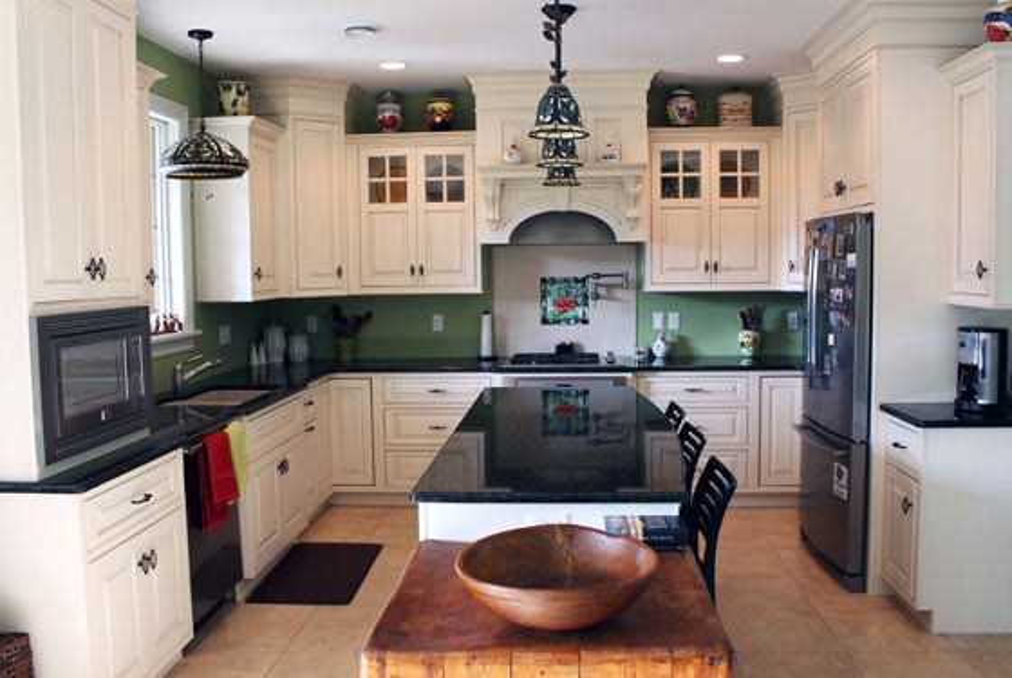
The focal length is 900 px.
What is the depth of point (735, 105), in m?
5.652
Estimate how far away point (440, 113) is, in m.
5.703
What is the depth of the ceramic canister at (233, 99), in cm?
500.4
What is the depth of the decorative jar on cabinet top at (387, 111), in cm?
576.6
